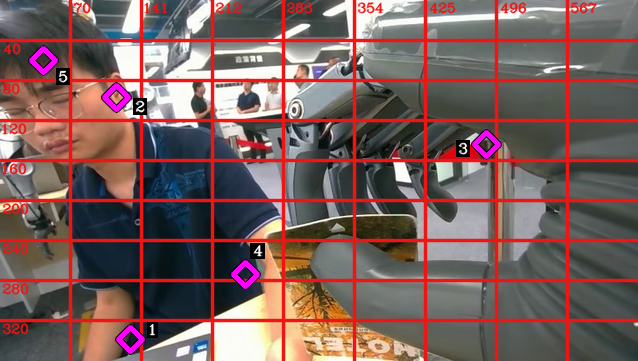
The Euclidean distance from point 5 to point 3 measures 0.87 m.
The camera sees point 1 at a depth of 0.57 m.
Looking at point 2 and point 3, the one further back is point 3.
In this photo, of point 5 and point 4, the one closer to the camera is point 5.
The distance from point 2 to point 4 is 0.33 m.
